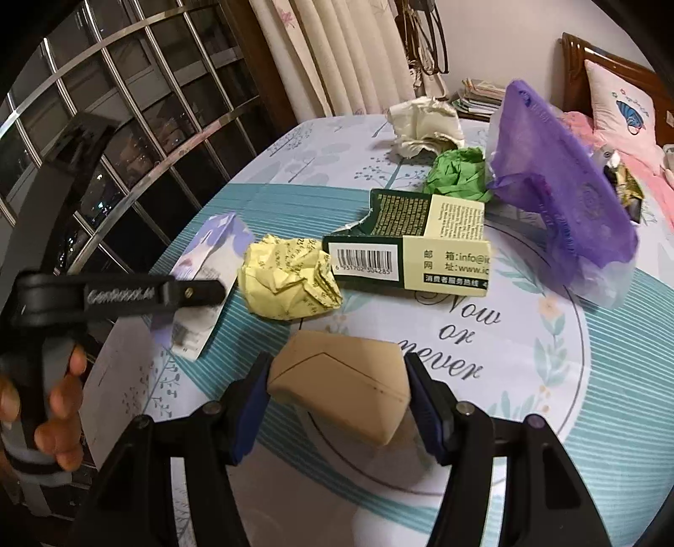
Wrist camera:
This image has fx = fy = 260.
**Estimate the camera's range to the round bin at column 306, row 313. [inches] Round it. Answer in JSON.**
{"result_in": null}

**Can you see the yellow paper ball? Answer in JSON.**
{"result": true}

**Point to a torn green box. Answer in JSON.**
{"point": [421, 248]}

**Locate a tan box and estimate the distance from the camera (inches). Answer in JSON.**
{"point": [341, 391], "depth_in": 4}

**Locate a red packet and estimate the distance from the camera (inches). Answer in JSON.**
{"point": null, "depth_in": null}

